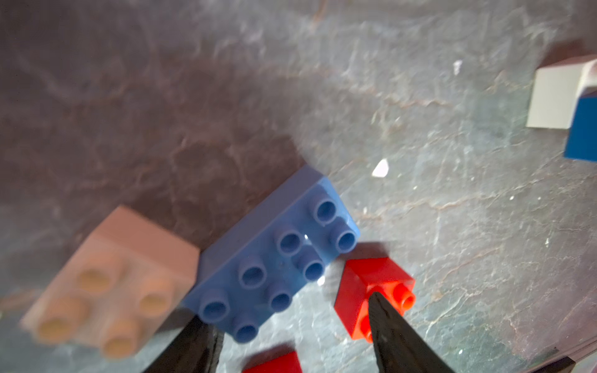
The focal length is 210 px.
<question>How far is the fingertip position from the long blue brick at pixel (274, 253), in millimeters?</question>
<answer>That's about 35 mm.</answer>
